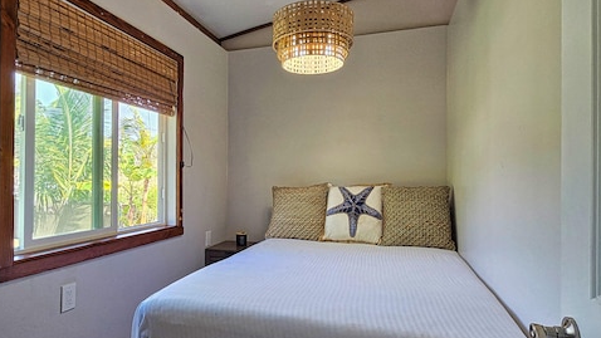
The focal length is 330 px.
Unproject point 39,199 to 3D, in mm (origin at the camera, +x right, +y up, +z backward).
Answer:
(-1184, -138, -1444)

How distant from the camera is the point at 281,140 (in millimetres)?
2953

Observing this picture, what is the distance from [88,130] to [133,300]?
999mm

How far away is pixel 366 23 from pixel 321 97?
2.31 ft

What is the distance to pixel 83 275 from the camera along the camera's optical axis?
1.56m

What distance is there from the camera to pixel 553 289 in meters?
0.95

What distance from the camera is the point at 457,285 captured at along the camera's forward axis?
1448 millimetres

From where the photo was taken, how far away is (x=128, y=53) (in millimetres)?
1862

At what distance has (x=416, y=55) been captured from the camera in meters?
2.70

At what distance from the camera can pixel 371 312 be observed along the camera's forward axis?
1.12 m

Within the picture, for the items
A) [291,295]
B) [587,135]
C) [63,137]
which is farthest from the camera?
[63,137]

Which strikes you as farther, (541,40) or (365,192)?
(365,192)

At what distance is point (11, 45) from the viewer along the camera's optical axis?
4.16ft

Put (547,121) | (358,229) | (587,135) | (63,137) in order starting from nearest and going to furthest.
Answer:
(587,135)
(547,121)
(63,137)
(358,229)

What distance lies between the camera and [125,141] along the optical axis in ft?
6.43

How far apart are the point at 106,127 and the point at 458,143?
2157 mm

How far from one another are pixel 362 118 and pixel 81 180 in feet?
6.74

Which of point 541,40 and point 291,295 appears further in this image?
point 291,295

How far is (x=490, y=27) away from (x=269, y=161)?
190 centimetres

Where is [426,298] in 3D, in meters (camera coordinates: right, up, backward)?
(0.48, -0.50, -1.28)

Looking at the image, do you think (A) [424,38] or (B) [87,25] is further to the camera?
(A) [424,38]

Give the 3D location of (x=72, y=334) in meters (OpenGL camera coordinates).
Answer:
(-1.08, -0.78, -1.49)

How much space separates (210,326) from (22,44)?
1.34 metres
